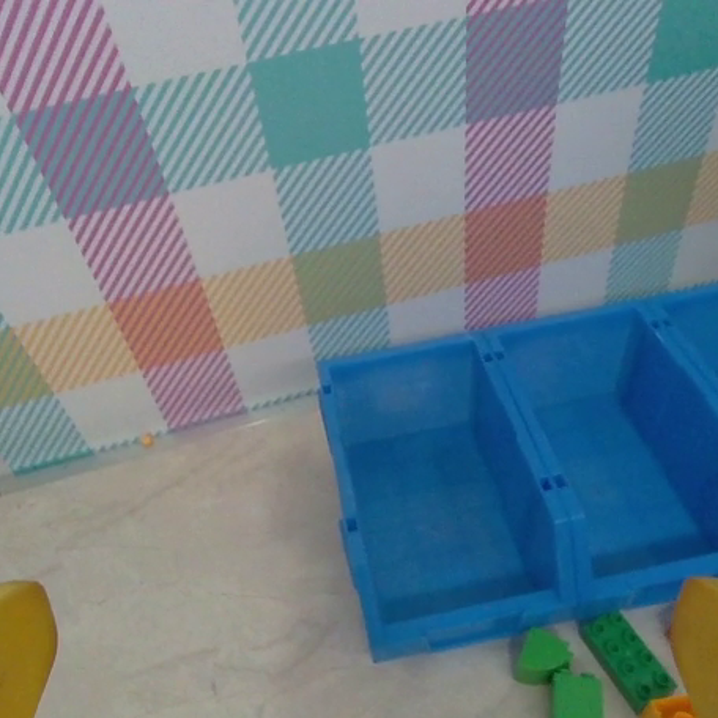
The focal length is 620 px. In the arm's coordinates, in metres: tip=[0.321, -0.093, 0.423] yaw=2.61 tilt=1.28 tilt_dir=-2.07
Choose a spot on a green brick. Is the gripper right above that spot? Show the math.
Green brick: at (545, 654)
Going straight down, the gripper lands: below the image
Error right in the image ≈ 0.097 m
Error up in the image ≈ 0.144 m
Image right, in the arm's axes = (cos(yaw), sin(yaw)) = (cos(2.61), sin(2.61)) = (-0.862, 0.507)
Image up, in the arm's axes = (-sin(yaw), cos(yaw)) = (-0.507, -0.862)
Move = error right × image right + error up × image up = 0.097 × (-0.862, 0.507) + 0.144 × (-0.507, -0.862) = (-0.157, -0.075) m
New position = tip + move = (0.321, -0.093) + (-0.157, -0.075) = (0.164, -0.168) m
Length of the move = √((-0.157)² + (-0.075)²) = 0.174 m
Lined up (within 0.02 m)? 0.174 ≥ 0.02, so no
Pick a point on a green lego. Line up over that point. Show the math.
Green lego: at (611, 638)
Going straight down, the gripper lands: below the image
Error right in the image ≈ 0.151 m
Error up in the image ≈ 0.158 m
Image right, in the arm's axes = (cos(yaw), sin(yaw)) = (cos(2.61), sin(2.61)) = (-0.862, 0.507)
Image up, in the arm's axes = (-sin(yaw), cos(yaw)) = (-0.507, -0.862)
Move = error right × image right + error up × image up = 0.151 × (-0.862, 0.507) + 0.158 × (-0.507, -0.862) = (-0.210, -0.060) m
New position = tip + move = (0.321, -0.093) + (-0.210, -0.060) = (0.111, -0.153) m
Length of the move = √((-0.210)² + (-0.060)²) = 0.218 m
Lined up already (within 0.02 m)? 0.218 ≥ 0.02, so no
